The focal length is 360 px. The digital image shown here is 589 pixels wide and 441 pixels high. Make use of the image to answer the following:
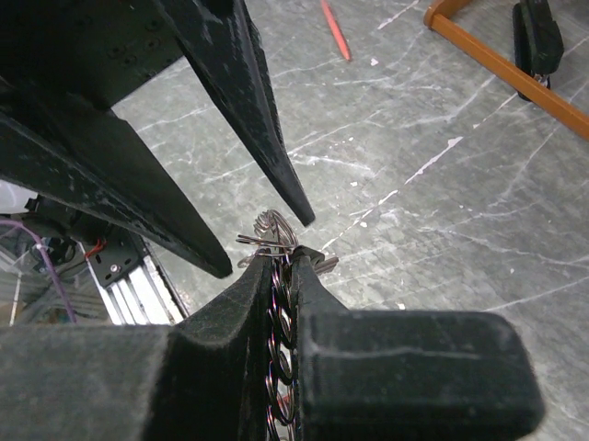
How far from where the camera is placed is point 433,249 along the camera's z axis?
437 mm

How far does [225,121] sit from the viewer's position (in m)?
0.57

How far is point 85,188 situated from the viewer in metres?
0.10

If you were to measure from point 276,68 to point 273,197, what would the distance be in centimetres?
22.7

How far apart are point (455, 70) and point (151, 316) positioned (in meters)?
0.55

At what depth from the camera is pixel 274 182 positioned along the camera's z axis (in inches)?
4.63

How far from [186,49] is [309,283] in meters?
0.07

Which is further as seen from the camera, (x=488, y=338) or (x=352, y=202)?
(x=352, y=202)

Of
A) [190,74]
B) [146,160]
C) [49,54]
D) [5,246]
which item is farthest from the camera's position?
[5,246]

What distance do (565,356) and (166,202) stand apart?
0.43 m

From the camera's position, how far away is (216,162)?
1.806ft

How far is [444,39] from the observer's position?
1.746 ft

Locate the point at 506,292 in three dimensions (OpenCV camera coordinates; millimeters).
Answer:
(231, 84, 404)

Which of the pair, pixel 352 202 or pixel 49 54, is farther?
pixel 352 202

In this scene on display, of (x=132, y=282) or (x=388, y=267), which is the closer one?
(x=388, y=267)

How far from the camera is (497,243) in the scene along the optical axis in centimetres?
42.3

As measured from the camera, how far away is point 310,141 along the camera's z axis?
526mm

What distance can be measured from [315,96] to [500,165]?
0.906 feet

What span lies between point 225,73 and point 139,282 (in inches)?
19.24

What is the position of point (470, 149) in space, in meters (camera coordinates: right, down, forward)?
(0.220, -0.090, 0.469)

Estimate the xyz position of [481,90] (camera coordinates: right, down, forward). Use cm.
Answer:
(24.8, -17.5, 49.3)

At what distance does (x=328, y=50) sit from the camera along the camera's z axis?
575 millimetres

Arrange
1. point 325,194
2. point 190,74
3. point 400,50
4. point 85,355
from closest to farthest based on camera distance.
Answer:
point 85,355 → point 325,194 → point 400,50 → point 190,74
